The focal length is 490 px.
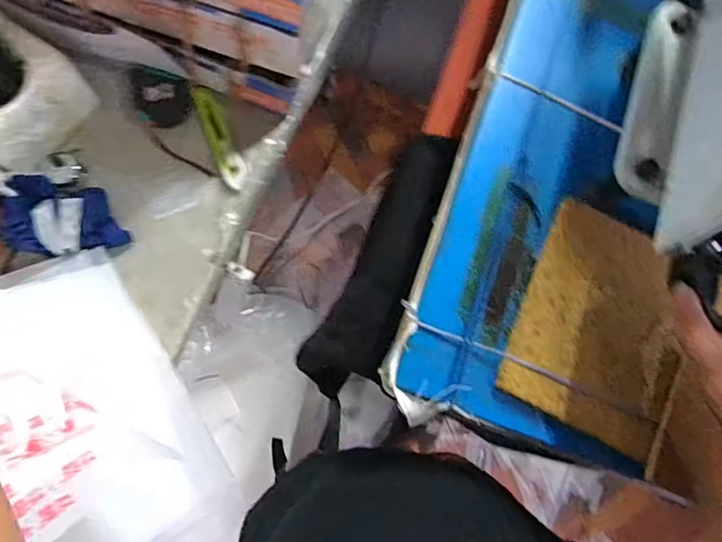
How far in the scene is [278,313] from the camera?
902 millimetres

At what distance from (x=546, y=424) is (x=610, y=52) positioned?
1.258 feet

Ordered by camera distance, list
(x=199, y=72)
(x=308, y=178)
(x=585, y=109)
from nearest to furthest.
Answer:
(x=585, y=109)
(x=199, y=72)
(x=308, y=178)

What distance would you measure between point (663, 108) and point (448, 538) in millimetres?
365

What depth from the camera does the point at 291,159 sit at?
4.981 ft

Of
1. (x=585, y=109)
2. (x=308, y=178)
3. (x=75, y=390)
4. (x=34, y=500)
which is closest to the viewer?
(x=34, y=500)

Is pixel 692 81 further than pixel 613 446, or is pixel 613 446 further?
pixel 613 446

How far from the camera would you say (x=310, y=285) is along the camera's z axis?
58.11 inches

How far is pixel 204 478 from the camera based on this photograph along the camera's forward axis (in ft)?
2.038

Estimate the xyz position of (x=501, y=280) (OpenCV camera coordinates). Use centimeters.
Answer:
(12.5, 0.7, 43.9)

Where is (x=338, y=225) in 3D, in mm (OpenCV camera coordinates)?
(-68, -145, 1518)

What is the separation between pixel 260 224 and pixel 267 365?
0.653 metres

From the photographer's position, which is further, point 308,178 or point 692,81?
point 308,178

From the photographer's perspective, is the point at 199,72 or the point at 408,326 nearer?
the point at 408,326

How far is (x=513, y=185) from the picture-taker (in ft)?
1.483

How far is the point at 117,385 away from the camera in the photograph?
59.1 centimetres

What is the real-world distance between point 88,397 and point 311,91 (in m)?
0.501

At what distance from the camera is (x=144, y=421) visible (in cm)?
60.3

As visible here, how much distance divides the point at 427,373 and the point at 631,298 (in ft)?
0.641

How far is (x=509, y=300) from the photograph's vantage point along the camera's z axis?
0.435 metres

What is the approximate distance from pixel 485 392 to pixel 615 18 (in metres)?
0.413

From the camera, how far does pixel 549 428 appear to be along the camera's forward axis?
42.1cm

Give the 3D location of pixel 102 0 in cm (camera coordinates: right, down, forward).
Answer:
(-31.5, -33.2, 58.5)
